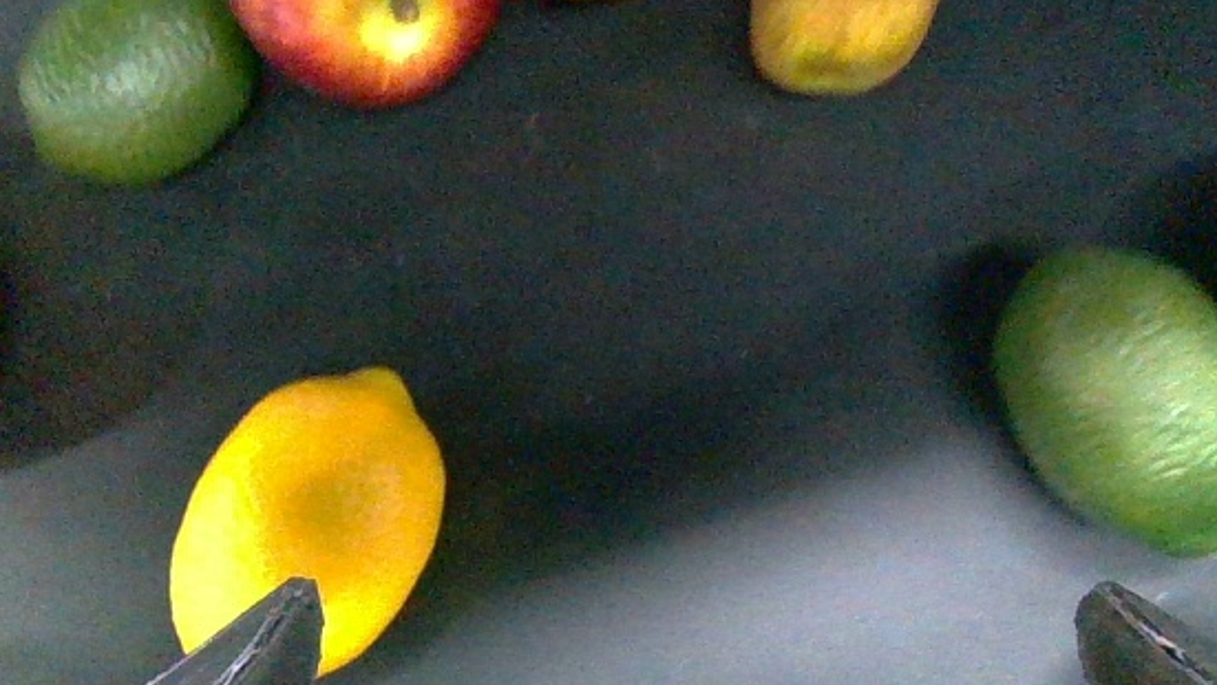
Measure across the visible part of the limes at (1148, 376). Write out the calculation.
Real span: about 6.3 cm
Endpoints: (1076, 512), (1197, 286)
Span in the image = sqrt((1197 - 1076)^2 + (512 - 286)^2) = 256 px
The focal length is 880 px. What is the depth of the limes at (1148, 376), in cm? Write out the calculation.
Depth = focal length * real span / span in the image = 880 * 6.3 / 256 = 21.7 cm
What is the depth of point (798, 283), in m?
0.273
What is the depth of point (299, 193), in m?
0.302
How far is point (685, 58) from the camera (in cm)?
29.4
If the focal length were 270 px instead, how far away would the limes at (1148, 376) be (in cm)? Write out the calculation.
Depth = focal length * real span / span in the image = 270 * 6.3 / 256 = 6.6 cm
